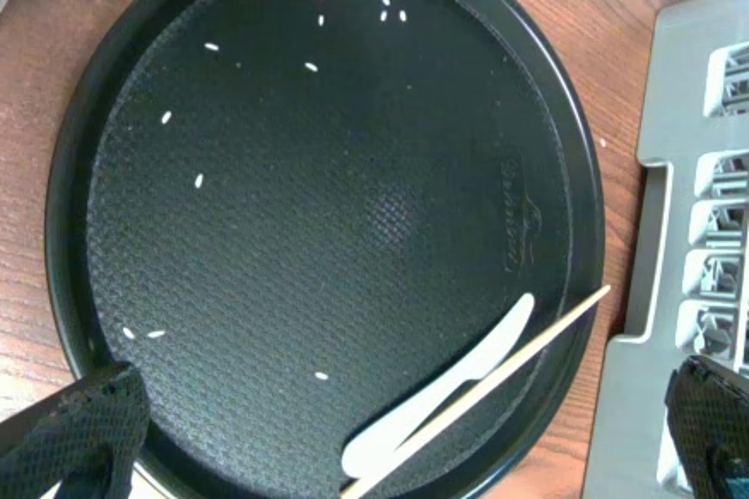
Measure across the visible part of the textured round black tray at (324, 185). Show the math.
True span ≈ 34.1 cm
Opposite edges: (76, 374), (526, 16)
Span in pixels = sqrt((526 - 76)^2 + (374 - 16)^2) = 575 px
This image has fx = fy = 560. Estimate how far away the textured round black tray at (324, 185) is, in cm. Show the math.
Distance = focal length * true span / span in pixels = 560 * 34.1 / 575 = 33.2 cm
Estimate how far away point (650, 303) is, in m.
0.437
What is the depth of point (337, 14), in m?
0.331
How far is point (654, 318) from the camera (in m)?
0.429
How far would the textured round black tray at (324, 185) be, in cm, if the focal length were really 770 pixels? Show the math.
Distance = focal length * true span / span in pixels = 770 * 34.1 / 575 = 45.7 cm
